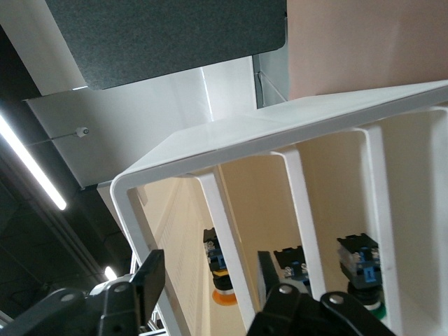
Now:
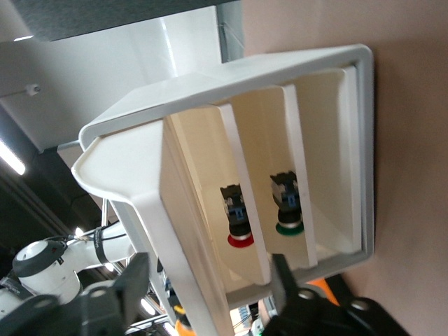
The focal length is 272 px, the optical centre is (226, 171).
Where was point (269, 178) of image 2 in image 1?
[336, 241]
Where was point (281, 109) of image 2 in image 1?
[358, 157]
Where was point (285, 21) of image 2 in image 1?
[344, 59]
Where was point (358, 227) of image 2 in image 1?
out of view
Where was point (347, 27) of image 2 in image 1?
[440, 58]
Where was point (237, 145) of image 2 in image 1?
[304, 202]
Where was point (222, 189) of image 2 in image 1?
[276, 253]
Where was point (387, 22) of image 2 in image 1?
out of view
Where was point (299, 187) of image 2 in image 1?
[382, 258]
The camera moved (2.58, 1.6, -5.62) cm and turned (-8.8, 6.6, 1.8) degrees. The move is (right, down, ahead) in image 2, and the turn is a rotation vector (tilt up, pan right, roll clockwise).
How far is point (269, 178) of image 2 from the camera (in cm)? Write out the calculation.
In image 1: (336, 241)
Lens distortion: small
With the camera's turn undone = (336, 241) rotated by (8.8, -6.6, -1.8) degrees = (300, 193)
Shift in x = 300 - 269 = 31 px
Pixels from centre = 300 - 226 = 74 px
Depth = (focal length * move right - pixels from centre * move ahead) / shift = (272 * 2.58 - 74 * (-5.62)) / 31 = (701.76 - (-415.88)) / 31 = 1117.64 / 31 = 36.1 cm
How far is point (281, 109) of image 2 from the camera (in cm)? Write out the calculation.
In image 1: (358, 157)
Lens distortion: small
With the camera's turn undone = (358, 157) rotated by (8.8, -6.6, -1.8) degrees = (322, 113)
Shift in x = 322 - 281 = 41 px
Pixels from centre = 322 - 226 = 96 px
Depth = (focal length * move right - pixels from centre * move ahead) / shift = (272 * 2.58 - 96 * (-5.62)) / 41 = (701.76 - (-539.52)) / 41 = 1241.28 / 41 = 30.3 cm
